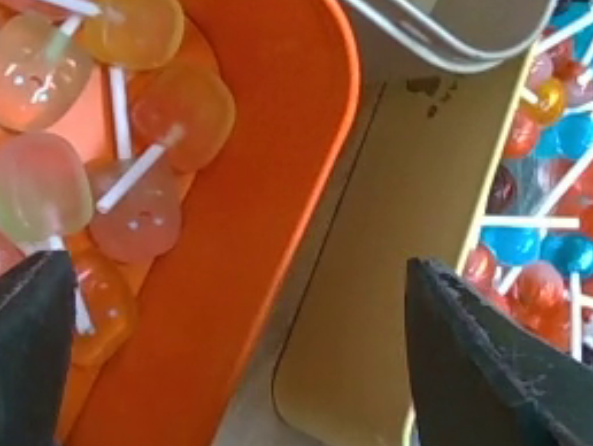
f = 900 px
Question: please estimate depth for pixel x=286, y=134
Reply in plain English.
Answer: Close to 17.7 cm.

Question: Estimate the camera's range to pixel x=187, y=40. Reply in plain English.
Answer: Close to 20.1 cm.

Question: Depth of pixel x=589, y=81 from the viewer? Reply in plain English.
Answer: Its depth is about 25.9 cm.

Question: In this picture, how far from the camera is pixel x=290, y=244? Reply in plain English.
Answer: It's about 15.6 cm away.

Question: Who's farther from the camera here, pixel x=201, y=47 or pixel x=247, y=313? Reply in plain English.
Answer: The farther one is pixel x=201, y=47.

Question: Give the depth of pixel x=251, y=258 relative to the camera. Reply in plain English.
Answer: About 16.5 cm from the camera.

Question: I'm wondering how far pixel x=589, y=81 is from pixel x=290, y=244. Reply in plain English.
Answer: Approximately 14.2 cm.

